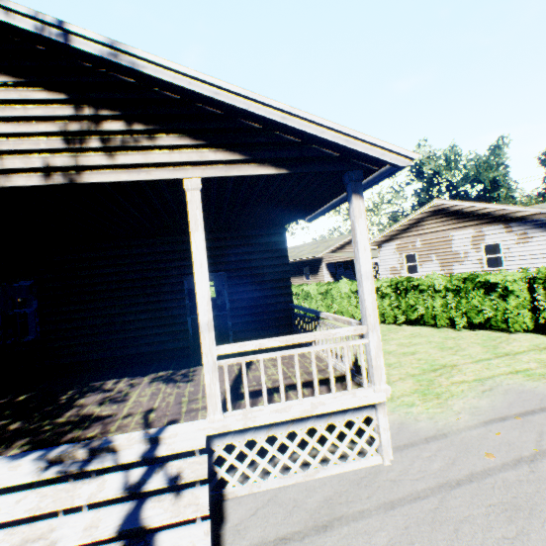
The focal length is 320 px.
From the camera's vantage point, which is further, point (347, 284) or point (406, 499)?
point (347, 284)

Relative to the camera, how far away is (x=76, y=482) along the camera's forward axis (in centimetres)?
382

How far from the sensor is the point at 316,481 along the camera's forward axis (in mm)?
4679

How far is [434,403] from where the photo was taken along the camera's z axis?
22.3 feet

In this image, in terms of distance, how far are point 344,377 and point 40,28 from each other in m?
6.77

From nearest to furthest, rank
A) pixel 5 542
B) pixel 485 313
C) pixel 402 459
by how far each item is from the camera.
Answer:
pixel 5 542
pixel 402 459
pixel 485 313

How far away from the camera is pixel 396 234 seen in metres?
23.5

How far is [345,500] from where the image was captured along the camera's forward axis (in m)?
4.26

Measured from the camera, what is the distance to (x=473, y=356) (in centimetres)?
960

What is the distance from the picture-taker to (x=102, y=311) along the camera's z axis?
8.74 meters

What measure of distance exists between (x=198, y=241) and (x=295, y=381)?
326 cm

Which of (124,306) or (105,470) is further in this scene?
(124,306)

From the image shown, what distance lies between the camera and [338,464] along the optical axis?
16.0 feet

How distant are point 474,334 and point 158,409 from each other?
11.6m

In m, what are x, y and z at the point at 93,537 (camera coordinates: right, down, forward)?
(-1.81, 2.65, 3.22)

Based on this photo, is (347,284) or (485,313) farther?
(347,284)

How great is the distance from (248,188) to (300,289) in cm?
1587

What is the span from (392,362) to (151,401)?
280 inches

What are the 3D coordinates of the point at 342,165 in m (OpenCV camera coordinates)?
(1.08, -1.68, 4.91)

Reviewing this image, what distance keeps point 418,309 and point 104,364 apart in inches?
490

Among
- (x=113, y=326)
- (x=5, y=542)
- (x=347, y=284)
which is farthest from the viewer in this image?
(x=347, y=284)

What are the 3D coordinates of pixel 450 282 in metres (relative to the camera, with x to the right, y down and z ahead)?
(7.26, 0.35, 13.24)

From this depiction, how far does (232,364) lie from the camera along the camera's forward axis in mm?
7591
